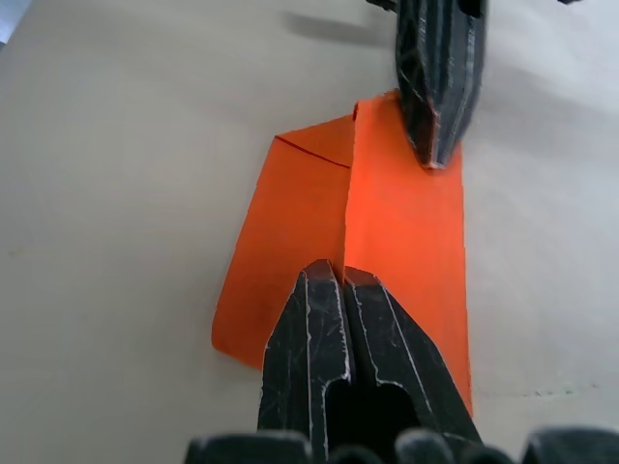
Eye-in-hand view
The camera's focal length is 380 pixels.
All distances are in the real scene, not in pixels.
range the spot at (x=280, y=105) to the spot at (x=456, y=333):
3.8 inches.
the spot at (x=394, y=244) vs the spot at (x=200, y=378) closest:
The spot at (x=200, y=378).
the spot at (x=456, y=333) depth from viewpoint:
4.5 inches.
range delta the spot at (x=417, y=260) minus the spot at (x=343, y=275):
1.3 inches.
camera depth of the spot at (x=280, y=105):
5.4 inches.
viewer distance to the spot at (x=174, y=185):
4.6 inches.
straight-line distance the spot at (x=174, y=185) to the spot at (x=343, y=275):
2.4 inches.
